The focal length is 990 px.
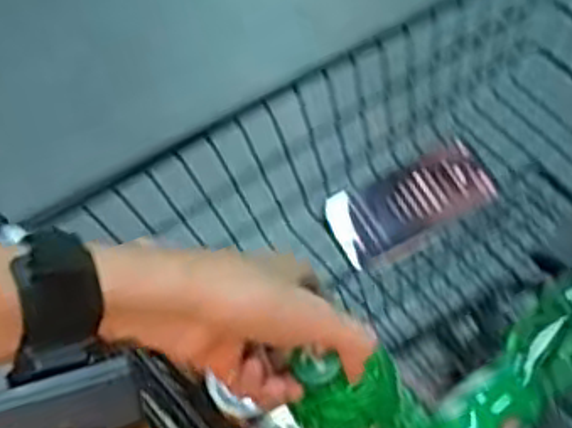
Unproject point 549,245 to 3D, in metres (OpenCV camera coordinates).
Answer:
(0.239, 0.028, 0.898)

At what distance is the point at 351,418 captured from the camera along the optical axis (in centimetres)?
57.3

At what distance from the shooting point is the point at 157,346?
464mm

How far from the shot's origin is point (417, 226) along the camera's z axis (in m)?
0.92

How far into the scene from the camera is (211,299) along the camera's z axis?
18.06 inches

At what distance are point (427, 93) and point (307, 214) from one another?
0.16 m

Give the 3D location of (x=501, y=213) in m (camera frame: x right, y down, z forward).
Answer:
(0.198, -0.001, 0.909)

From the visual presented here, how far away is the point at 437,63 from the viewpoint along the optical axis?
2.914ft

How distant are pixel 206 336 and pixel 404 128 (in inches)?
19.50

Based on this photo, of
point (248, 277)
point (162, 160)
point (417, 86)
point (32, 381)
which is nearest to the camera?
point (32, 381)

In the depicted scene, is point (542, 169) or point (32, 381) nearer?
point (32, 381)

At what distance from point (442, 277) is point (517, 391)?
0.15 meters

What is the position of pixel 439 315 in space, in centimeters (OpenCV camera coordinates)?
(13.8, 9.2, 88.6)

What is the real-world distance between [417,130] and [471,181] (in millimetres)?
70

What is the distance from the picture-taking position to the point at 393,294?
89.8 cm

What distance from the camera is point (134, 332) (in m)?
0.46

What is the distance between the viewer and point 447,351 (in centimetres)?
87.3

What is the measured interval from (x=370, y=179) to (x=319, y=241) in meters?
0.08

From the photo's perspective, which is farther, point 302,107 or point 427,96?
point 427,96

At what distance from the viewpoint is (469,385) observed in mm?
779

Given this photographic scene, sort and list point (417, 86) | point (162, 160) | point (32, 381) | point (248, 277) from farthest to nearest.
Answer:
point (417, 86), point (162, 160), point (248, 277), point (32, 381)

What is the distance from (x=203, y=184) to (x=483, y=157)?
302 mm
